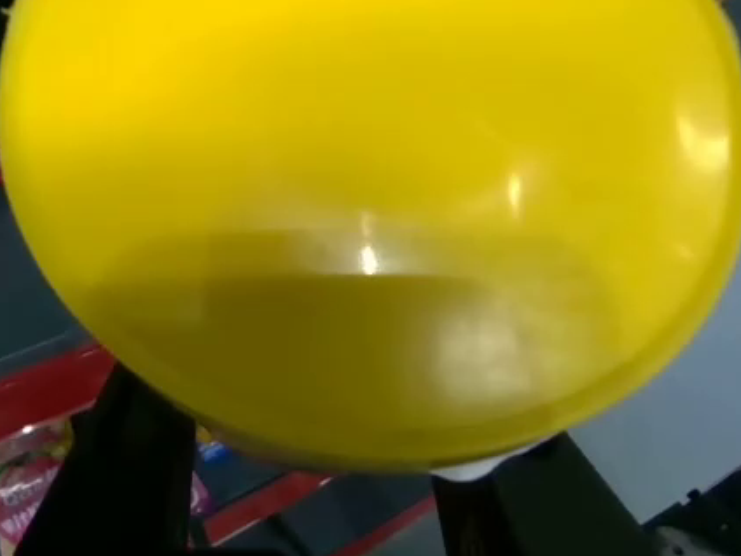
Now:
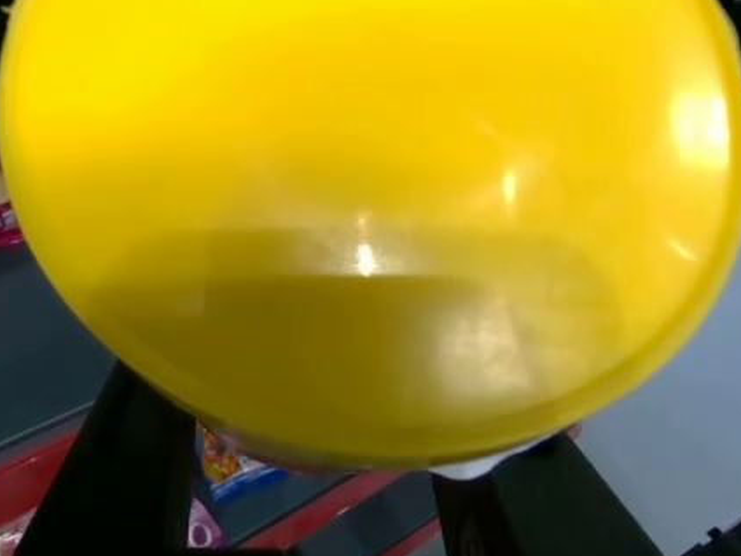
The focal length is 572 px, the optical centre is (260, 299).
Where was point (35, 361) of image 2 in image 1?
[22, 289]
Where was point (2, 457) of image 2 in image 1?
out of view
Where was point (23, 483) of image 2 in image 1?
[5, 404]
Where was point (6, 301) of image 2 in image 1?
out of view
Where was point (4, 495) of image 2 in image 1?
out of view
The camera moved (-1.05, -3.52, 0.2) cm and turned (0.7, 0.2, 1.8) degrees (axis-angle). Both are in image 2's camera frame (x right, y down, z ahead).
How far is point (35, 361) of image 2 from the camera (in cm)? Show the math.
Same point in image 1: (22, 289)
Lens distortion: small
Without the rotation = (22, 289) rotated by (-0.7, -0.2, -1.8) degrees = (20, 304)
Parallax in y = 304 - 361 = -57 px
Pixels from centre = 304 - 299 = 5 px
Depth = (focal length × move down - pixels from centre × move ahead) / parallax = (572 × (-3.52) - 5 × 0.2) / (-57) = (-2013.44 - 1) / (-57) = -2014.44 / (-57) = 35.3 cm
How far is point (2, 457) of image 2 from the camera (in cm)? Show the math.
Same point in image 1: out of view, so can't triangulate
Depth ≈ 31.3 cm
